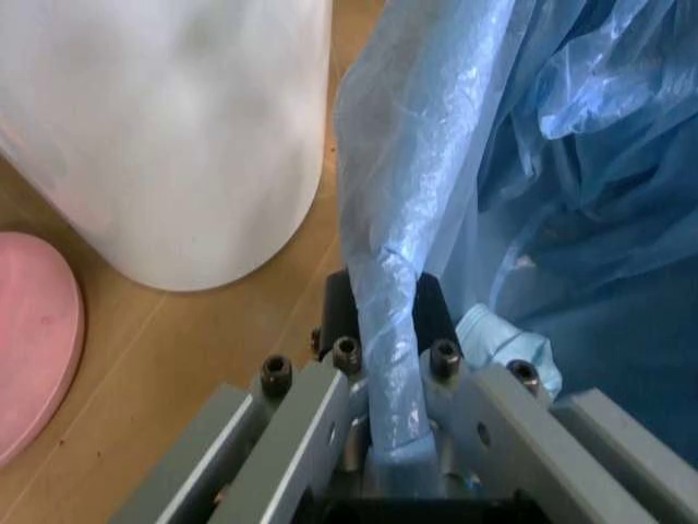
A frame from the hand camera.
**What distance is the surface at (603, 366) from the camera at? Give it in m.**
0.222 m

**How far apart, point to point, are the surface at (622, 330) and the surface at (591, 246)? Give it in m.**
0.042 m

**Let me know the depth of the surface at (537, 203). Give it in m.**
0.217 m

